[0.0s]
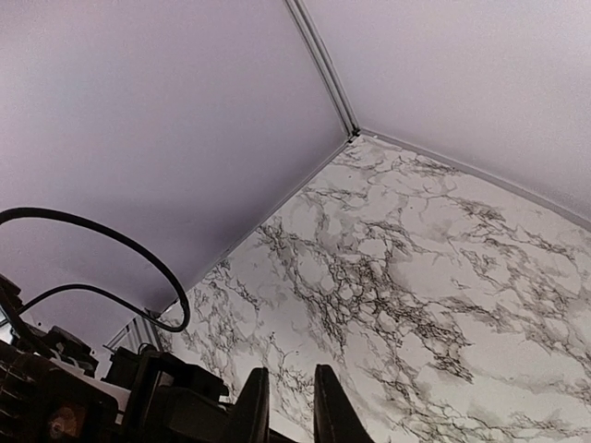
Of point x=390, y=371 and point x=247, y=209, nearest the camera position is point x=390, y=371.
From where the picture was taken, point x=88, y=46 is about 0.445 m away.
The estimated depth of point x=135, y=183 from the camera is 0.602 m.
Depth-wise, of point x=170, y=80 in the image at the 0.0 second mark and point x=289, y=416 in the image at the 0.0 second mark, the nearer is point x=289, y=416 in the image at the 0.0 second mark.
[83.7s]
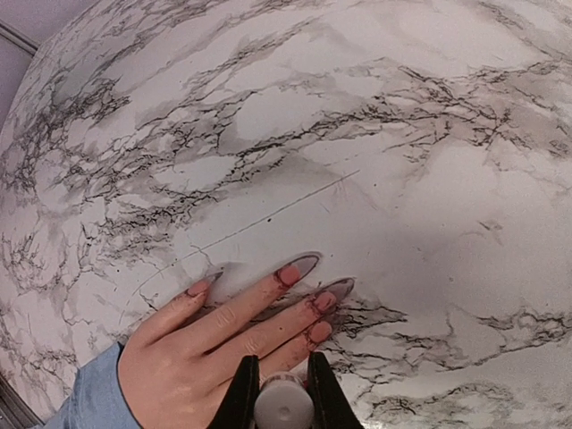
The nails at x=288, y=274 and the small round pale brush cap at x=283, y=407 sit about 0.098 m from each other.
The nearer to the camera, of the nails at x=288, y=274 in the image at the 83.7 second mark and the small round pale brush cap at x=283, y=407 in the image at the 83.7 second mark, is the small round pale brush cap.
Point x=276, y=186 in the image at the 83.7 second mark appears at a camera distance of 0.192 m.
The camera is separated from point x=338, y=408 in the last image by 0.061 m.
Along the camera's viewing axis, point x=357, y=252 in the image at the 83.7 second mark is 0.164 m out.
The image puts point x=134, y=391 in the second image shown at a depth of 0.155 m.
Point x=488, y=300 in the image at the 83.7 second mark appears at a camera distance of 0.130 m.
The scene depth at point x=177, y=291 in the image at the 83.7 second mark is 0.200 m.
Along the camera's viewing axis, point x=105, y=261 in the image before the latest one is 0.629 m out.
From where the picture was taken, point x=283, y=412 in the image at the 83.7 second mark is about 0.062 m away.
